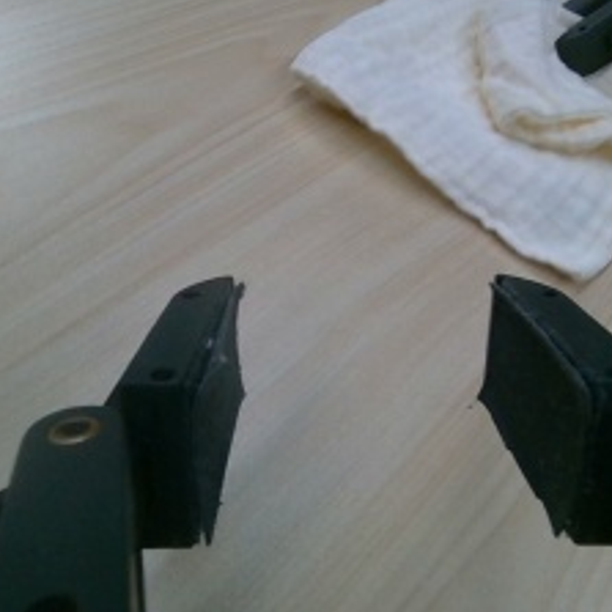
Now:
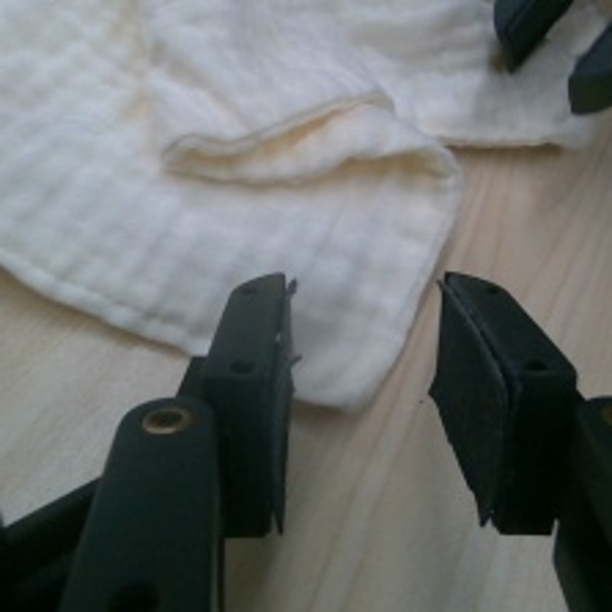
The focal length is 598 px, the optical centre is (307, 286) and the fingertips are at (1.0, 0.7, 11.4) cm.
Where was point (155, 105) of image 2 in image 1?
[495, 92]
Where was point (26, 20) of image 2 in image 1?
[415, 33]
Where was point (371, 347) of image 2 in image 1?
[593, 253]
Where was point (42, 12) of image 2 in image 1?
[424, 31]
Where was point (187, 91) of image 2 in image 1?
[518, 88]
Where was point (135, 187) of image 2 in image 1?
[473, 129]
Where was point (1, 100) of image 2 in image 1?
[401, 68]
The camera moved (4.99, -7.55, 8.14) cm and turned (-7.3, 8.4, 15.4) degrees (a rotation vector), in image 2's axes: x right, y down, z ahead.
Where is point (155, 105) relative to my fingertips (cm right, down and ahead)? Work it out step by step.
In image 1: (495, 92)
Lens distortion: small
With the camera's turn undone = (495, 92) rotated by (7.3, -8.4, -15.4) degrees = (342, -22)
Disparity in x = 342 − 155 = 187 px
Pixels from centre = 342 − 307 = 35 px
Depth = (focal length × move right − pixels from centre × move ahead) / disparity = (598 × 4.99 − 35 × 8.14) / 187 = (2984.02 − 284.9) / 187 = 2699.12 / 187 = 14.4 cm
Right of the camera = (x − centre x) × depth / focal length = (155 − 307) × 14.4 / 598 = -3.7 cm
Down from the camera = (y − centre y) × depth / focal length = (105 − 286) × 14.4 / 598 = -4.4 cm
Offset = (right, down, depth) − fingertips = (-3.7, -4.4, 14.4) − (1.0, 0.7, 11.4) = (-4.7, -5.1, 3.0) cm
If I closed now, would that point be between the fingertips? no
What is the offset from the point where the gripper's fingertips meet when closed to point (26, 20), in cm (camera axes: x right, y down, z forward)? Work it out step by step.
In image 1: (415, 33)
Lens distortion: small
With the camera's turn undone = (415, 33) rotated by (7.3, -8.4, -15.4) degrees = (246, -69)
Disparity in x = 246 − 26 = 220 px
Pixels from centre = 246 − 307 = -61 px
Depth = (focal length × move right − pixels from centre × move ahead) / disparity = (598 × 4.99 − (-61) × 8.14) / 220 = (2984.02 − (-496.54)) / 220 = 3480.56 / 220 = 15.8 cm
Right of the camera = (x − centre x) × depth / focal length = (26 − 307) × 15.8 / 598 = -7.4 cm
Down from the camera = (y − centre y) × depth / focal length = (20 − 286) × 15.8 / 598 = -7.0 cm
Offset = (right, down, depth) − fingertips = (-7.4, -7.0, 15.8) − (1.0, 0.7, 11.4) = (-8.4, -7.7, 4.4) cm
If I closed now, would that point be between the fingertips? no
